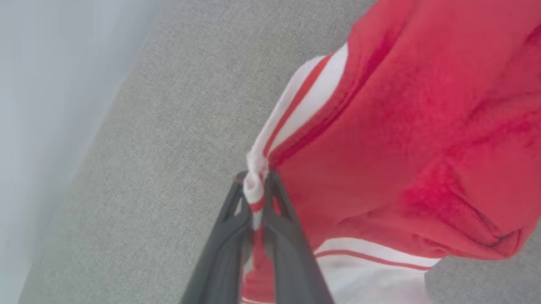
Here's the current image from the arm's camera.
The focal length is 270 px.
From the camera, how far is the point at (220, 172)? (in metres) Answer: Somewhere near 0.259 m.
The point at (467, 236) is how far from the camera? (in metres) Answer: 0.170 m or so.
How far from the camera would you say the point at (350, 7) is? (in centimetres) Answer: About 24.0 cm.
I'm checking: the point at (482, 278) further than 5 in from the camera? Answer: yes
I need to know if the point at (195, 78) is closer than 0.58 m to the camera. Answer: yes
